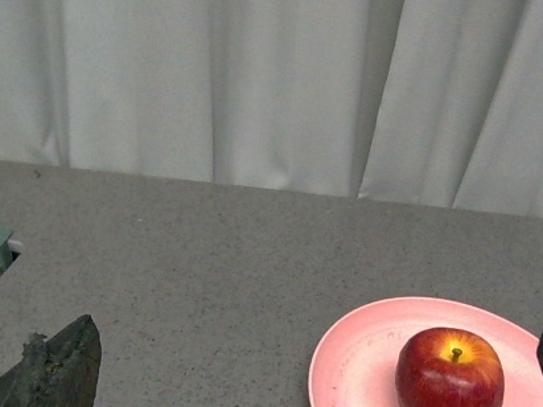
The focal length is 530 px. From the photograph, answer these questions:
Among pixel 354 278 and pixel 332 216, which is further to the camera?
pixel 332 216

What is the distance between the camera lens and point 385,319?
0.486 meters

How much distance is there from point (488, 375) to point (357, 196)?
398mm

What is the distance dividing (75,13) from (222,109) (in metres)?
0.210

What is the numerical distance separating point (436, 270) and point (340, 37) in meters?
0.290

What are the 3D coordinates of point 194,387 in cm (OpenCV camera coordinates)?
(-6.4, 15.4, 43.0)

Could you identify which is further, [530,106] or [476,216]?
[476,216]

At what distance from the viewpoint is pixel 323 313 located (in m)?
0.520

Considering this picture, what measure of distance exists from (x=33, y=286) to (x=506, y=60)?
22.60 inches

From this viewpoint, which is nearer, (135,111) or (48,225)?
(48,225)

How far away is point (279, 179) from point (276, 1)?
22.8 centimetres

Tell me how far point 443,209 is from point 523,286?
0.166m

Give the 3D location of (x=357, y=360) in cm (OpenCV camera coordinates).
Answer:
(7.5, 13.7, 45.5)

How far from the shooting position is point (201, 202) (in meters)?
0.693

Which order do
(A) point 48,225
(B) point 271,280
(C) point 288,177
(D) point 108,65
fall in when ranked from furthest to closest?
(C) point 288,177 → (D) point 108,65 → (A) point 48,225 → (B) point 271,280

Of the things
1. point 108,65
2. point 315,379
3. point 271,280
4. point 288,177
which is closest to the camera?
point 315,379

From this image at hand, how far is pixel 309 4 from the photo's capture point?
24.14 inches

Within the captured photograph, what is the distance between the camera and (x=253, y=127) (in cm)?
70.3

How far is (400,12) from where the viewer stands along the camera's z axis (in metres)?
0.598

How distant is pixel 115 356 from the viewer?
0.456 metres

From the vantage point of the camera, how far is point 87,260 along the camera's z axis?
57.4 centimetres

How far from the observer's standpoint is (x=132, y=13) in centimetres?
64.1

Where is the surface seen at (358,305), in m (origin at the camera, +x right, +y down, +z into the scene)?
(0.089, 0.104, 0.533)
